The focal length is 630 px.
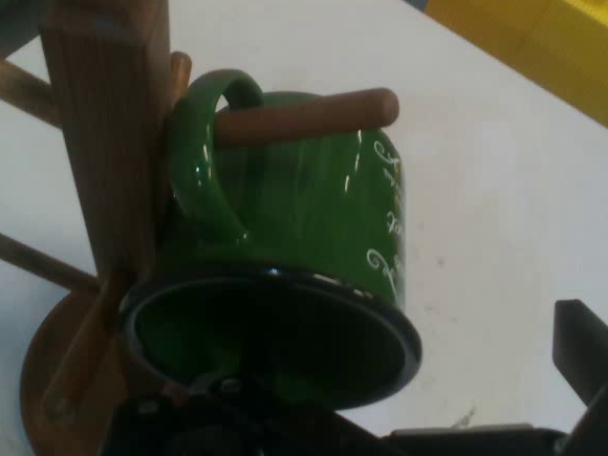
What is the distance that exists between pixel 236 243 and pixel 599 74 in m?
0.904

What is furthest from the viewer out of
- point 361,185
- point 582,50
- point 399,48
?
point 582,50

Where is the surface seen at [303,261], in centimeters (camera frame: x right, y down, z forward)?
(0.0, 0.8, 16.0)

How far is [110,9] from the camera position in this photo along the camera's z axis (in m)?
0.119

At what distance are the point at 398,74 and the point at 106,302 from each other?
394 mm

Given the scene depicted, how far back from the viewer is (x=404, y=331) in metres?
0.170

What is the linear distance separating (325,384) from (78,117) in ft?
0.391

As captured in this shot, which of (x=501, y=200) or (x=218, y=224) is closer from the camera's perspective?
(x=218, y=224)

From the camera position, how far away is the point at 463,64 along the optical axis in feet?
1.814

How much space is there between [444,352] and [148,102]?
1.089ft

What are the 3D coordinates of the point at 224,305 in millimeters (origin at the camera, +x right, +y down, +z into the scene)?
(-26, 26, 208)

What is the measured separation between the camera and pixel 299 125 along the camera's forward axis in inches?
5.88

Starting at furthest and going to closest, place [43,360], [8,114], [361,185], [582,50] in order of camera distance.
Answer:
[582,50], [8,114], [43,360], [361,185]

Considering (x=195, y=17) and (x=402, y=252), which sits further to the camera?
(x=195, y=17)

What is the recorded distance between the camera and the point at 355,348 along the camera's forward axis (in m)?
0.204

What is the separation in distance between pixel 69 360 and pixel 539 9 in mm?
908

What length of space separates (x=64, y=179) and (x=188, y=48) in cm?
15.0

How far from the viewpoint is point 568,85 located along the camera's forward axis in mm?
962

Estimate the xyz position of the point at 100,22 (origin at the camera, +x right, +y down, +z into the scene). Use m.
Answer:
(-0.038, -0.039, 0.119)

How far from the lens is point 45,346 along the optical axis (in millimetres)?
376

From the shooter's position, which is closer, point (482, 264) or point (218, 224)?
point (218, 224)

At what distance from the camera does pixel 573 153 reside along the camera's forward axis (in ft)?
1.719

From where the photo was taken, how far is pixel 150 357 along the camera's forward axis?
0.199 meters
